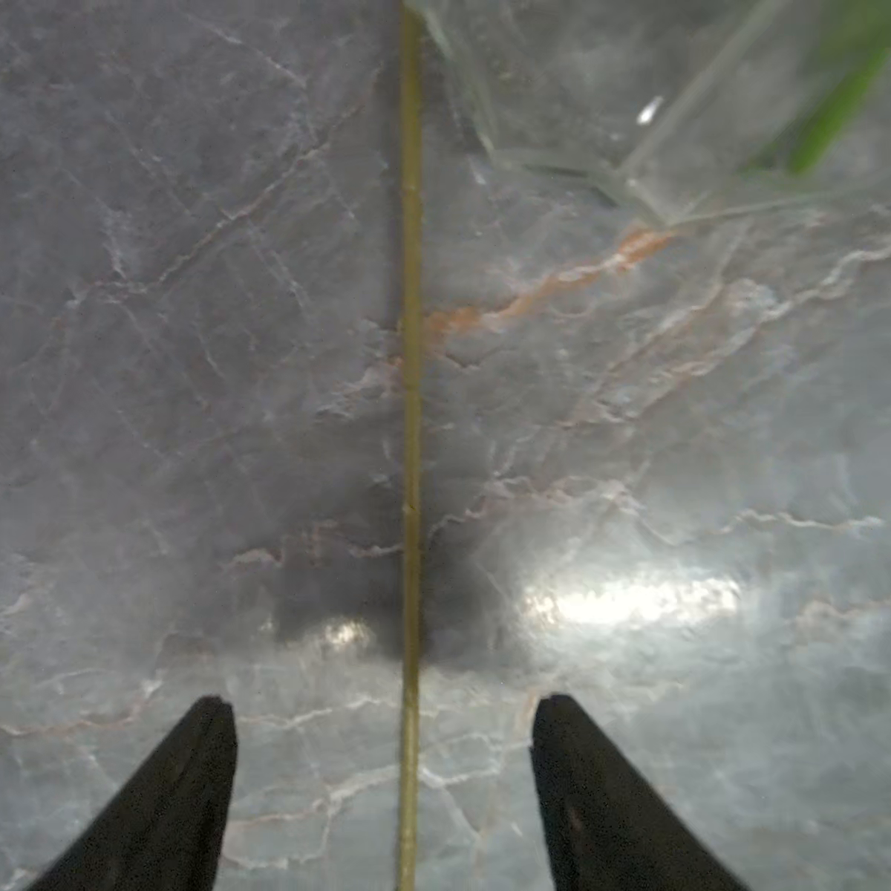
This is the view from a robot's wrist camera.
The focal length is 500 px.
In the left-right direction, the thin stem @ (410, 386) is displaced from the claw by 8 mm right.
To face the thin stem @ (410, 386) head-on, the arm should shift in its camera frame up.
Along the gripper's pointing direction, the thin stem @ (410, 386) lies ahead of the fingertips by 43 mm.
